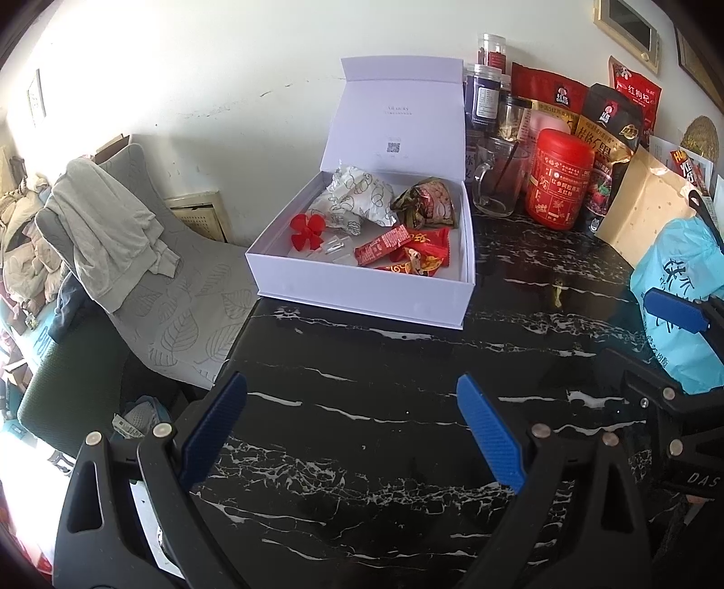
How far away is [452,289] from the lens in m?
0.224

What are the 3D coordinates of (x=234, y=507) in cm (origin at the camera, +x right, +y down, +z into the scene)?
(-9.2, 16.7, 15.1)

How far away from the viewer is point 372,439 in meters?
0.191

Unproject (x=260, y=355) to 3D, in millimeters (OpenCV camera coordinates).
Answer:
(-89, 63, 252)

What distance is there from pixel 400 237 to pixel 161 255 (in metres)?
0.735

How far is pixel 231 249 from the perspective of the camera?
85.9cm

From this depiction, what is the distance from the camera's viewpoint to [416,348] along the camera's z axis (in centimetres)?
24.6

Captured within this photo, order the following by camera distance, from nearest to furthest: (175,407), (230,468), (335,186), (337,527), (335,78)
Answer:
1. (337,527)
2. (230,468)
3. (335,186)
4. (335,78)
5. (175,407)

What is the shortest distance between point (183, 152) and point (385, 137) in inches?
27.75

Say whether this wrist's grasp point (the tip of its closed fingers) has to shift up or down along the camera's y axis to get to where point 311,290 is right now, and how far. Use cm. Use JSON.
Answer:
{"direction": "up", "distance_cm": 3.5}

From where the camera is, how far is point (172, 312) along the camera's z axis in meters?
0.645

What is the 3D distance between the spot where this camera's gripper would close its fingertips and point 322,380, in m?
0.112

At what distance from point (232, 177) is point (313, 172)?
10.63 inches

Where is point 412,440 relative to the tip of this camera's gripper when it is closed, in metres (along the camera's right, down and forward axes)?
(0.045, 0.080, 0.057)

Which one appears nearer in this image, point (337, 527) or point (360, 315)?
point (337, 527)

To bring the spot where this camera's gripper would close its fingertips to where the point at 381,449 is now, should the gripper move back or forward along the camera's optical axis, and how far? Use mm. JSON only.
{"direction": "forward", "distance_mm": 54}

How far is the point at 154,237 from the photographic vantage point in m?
0.669

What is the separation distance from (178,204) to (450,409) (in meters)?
1.039

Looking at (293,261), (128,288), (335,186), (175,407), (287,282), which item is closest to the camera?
(293,261)

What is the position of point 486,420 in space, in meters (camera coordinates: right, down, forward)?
(0.046, 0.044, 0.080)

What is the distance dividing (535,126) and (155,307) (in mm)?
966

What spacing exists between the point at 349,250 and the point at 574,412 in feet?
1.007

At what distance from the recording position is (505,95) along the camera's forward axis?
1.047 feet

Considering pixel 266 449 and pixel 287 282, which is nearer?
pixel 266 449

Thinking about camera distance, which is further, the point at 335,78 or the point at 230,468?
the point at 335,78

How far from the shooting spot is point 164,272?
2.253 ft

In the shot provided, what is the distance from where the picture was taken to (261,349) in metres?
0.257
